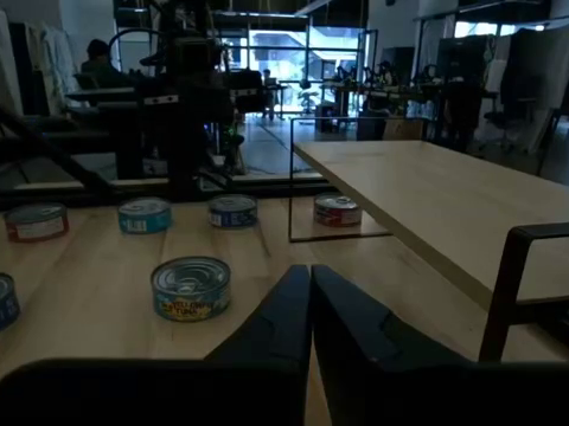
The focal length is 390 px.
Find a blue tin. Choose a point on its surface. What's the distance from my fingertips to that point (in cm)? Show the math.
Where the fingertips would meet: pixel (311, 280), depth ~ 10.9 cm
Blue tin: pixel (231, 207), depth ~ 61.6 cm
Ahead = object depth - fingertip depth = 61.6 - 10.9 = 50.7 cm
Right of the fingertips ~ -7.7 cm
Down from the fingertips ~ -3.1 cm
Total distance = sqrt(ahead**2 + right**2 + down**2) = sqrt(50.7**2 + (-7.7)**2 + (-3.1)**2) = 51.4 cm
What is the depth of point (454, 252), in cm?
21.6
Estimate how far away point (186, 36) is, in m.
0.57
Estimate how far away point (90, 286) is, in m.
0.44
